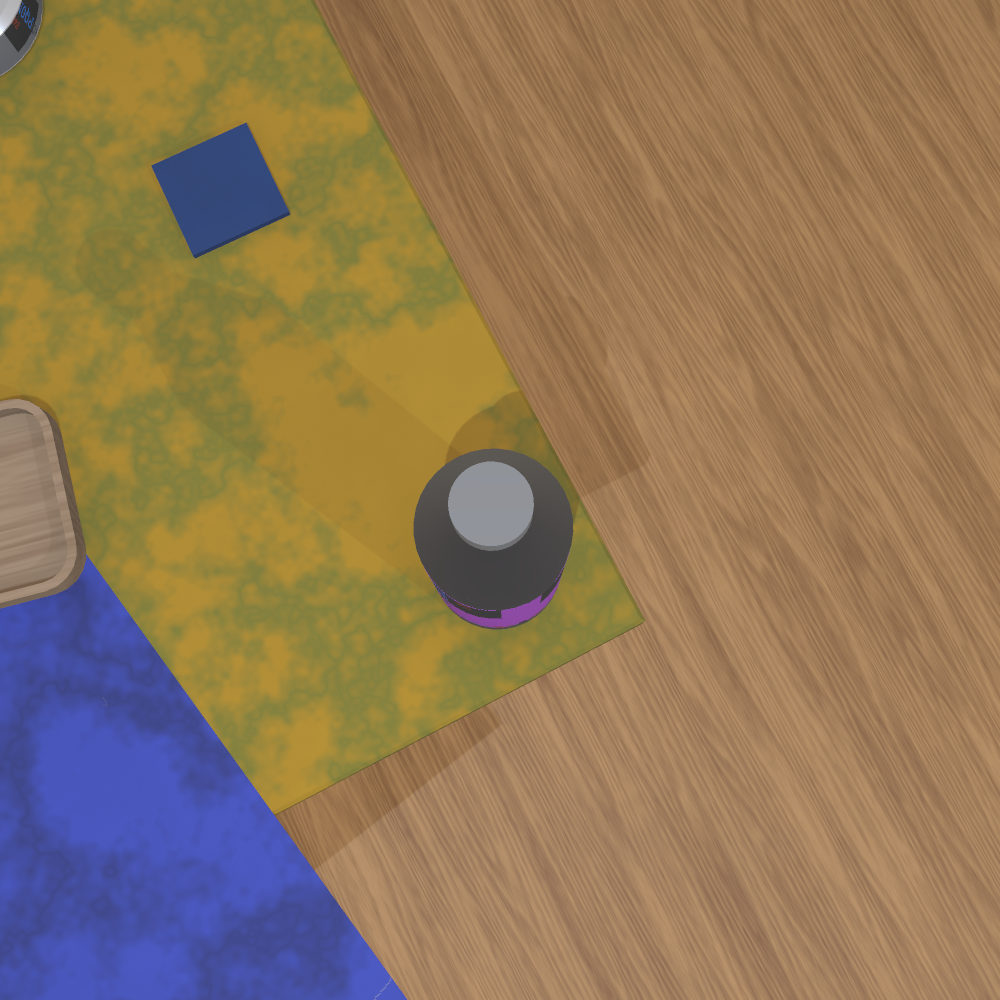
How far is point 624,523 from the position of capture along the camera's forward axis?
1.462 metres

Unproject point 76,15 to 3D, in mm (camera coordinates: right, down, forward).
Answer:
(-222, -253, 706)

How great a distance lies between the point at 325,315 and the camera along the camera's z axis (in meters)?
0.678

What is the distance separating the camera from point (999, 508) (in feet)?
4.794

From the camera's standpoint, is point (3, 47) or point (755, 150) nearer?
point (3, 47)

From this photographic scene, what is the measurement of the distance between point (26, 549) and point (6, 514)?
20 mm

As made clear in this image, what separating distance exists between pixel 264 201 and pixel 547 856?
908mm

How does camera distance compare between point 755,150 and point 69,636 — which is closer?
point 69,636

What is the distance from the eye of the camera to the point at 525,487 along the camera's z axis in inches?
18.58

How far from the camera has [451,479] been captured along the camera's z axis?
0.511 m

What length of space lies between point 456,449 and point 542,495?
165mm

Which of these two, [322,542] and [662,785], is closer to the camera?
[322,542]

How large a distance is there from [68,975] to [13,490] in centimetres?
23.1

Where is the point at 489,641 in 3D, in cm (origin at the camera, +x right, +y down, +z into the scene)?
(-0.5, 6.8, 65.1)

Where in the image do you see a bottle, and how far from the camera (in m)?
(494, 536), 0.469 m

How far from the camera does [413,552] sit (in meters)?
0.658

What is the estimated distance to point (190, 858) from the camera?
63.5 cm

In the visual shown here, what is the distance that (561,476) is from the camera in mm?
663
